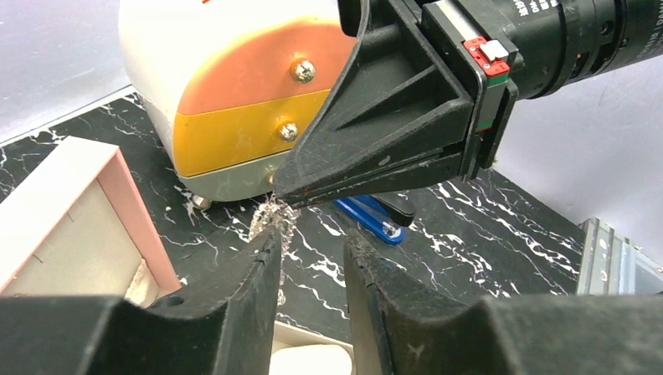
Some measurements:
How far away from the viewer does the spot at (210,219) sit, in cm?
about 44.3 cm
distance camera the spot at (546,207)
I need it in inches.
about 26.5 in
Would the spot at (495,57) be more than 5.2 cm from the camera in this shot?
yes
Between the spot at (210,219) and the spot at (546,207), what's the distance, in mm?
about 589 mm
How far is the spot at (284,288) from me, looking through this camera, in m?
about 0.419 m
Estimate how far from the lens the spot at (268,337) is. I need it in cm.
about 11.3 cm
